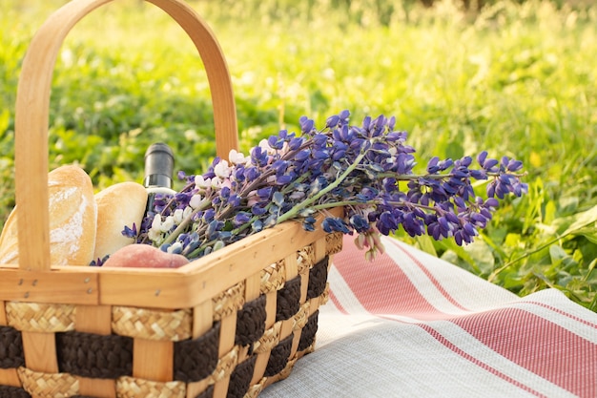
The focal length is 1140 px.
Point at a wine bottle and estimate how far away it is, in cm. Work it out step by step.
Pixel: (158, 172)
Edges: (152, 211), (161, 142)
Apparent size = √((161 - 152)² + (211 - 142)²) = 70 px
True size ≈ 7.8 cm
Depth = focal length · true size / apparent size = 1140 · 7.8 / 70 = 127.0 cm
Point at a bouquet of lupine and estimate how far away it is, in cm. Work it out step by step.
Pixel: (330, 185)
Edges: (127, 228), (519, 177)
Apparent size = √((519 - 127)² + (228 - 177)²) = 395 px
True size ≈ 38.5 cm
Depth = focal length · true size / apparent size = 1140 · 38.5 / 395 = 111.1 cm
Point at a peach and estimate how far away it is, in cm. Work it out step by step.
Pixel: (145, 258)
Edges: (110, 256), (188, 260)
Apparent size = √((188 - 110)² + (260 - 256)²) = 78 px
True size ≈ 6.9 cm
Depth = focal length · true size / apparent size = 1140 · 6.9 / 78 = 100.8 cm
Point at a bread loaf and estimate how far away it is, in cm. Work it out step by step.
Pixel: (117, 216)
Edges: (100, 259), (133, 182)
Apparent size = √((133 - 100)² + (259 - 182)²) = 84 px
True size ≈ 8.3 cm
Depth = focal length · true size / apparent size = 1140 · 8.3 / 84 = 112.6 cm
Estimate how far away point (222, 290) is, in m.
0.972
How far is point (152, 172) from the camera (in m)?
1.280
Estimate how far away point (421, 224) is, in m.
1.113
